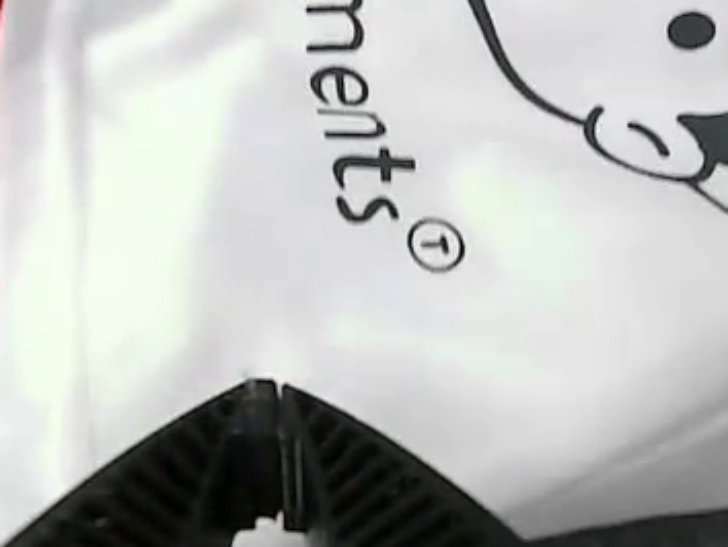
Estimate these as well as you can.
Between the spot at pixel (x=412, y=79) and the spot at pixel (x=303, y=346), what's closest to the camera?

the spot at pixel (x=303, y=346)

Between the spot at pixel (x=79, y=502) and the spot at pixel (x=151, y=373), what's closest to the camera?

the spot at pixel (x=79, y=502)

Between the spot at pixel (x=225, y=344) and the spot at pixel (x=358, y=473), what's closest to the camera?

the spot at pixel (x=358, y=473)

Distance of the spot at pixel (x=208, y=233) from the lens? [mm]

177 mm

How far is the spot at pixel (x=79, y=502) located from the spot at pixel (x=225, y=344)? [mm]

69 mm

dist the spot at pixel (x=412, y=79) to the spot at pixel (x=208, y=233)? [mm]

58 mm

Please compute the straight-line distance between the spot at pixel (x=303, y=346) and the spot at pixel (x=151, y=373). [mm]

28 mm

